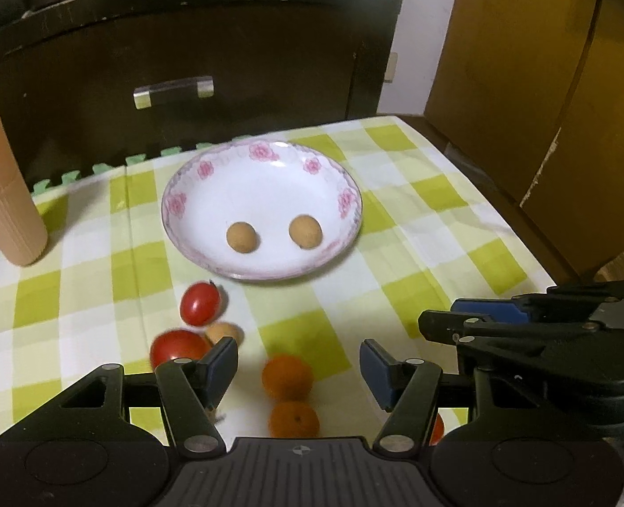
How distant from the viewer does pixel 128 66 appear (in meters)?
0.278

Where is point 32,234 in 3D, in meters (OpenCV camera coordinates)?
(-0.266, -0.022, 0.233)

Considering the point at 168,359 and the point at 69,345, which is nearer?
the point at 168,359

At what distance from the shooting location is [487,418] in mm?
63

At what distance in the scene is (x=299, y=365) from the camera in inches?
8.23

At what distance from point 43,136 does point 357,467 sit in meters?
0.439

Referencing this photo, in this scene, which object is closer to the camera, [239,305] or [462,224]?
[239,305]

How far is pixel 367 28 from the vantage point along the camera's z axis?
0.340 metres

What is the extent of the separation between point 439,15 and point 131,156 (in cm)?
88.3

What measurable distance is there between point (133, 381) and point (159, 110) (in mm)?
348

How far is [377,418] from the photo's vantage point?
0.213 m

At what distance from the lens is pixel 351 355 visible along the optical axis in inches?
9.63

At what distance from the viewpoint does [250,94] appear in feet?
1.203

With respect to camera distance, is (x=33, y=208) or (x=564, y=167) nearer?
(x=33, y=208)

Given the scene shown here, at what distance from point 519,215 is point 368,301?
646 millimetres

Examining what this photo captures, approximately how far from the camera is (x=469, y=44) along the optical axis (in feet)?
2.282

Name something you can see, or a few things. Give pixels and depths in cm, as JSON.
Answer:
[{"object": "plate", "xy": [195, 177], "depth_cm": 31.5}, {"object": "bench", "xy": [191, 51], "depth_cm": 29.7}]

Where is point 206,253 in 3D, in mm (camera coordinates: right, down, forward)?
(-88, 0, 268)
